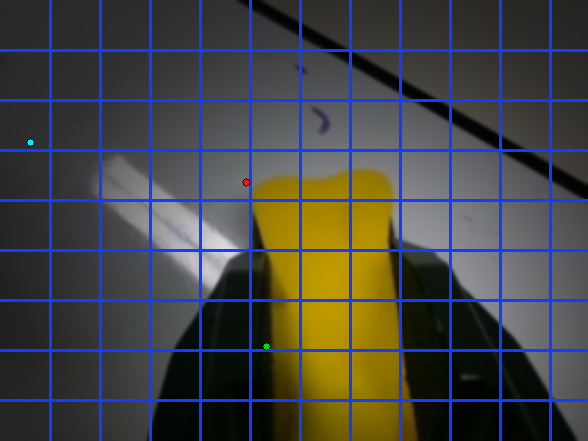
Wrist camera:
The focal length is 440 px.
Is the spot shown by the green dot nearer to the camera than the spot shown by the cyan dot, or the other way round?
Of the spot shown by the cyan dot and the spot shown by the green dot, the lower depth value goes to the spot shown by the green dot.

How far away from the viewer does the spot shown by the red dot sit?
The spot shown by the red dot sits 0.12 m from the camera.

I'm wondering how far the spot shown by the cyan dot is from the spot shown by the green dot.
From the spot shown by the green dot to the spot shown by the cyan dot it is 0.10 m.

